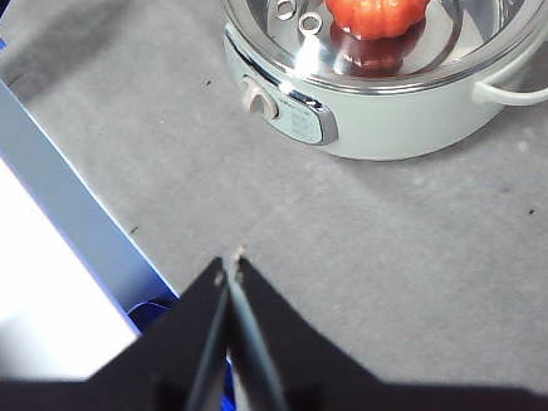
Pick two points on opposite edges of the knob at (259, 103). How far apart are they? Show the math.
Physical span ≈ 3.7 cm
Edge pixels: (240, 85), (274, 118)
Apparent span = √((274 − 240)² + (118 − 85)²) = 47 px
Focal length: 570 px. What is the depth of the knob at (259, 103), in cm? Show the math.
Distance from the camera = focal length × physical span ÷ apparent span = 570 × 3.7 ÷ 47 = 44.9 cm
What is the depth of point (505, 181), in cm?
46.0
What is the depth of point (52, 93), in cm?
58.4
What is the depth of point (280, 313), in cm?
10.0
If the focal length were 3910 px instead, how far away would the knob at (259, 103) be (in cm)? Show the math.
Distance from the camera = focal length × physical span ÷ apparent span = 3910 × 3.7 ÷ 47 = 307.8 cm
